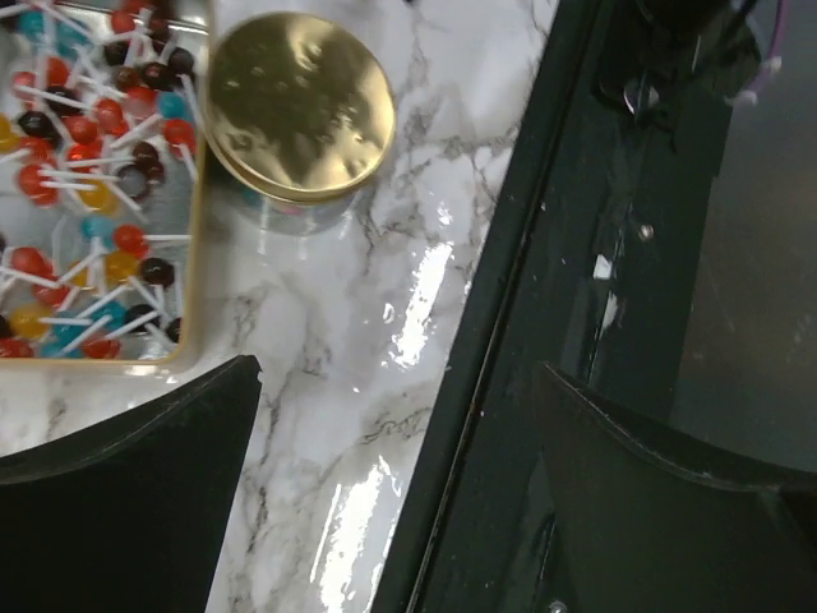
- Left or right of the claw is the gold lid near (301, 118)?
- Going by the photo, left.
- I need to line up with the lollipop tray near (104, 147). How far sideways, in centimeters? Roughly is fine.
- That's 15 cm to the left.
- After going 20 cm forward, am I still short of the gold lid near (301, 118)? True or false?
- False
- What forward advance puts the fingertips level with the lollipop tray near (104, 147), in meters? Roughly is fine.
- Estimated 0.14 m.
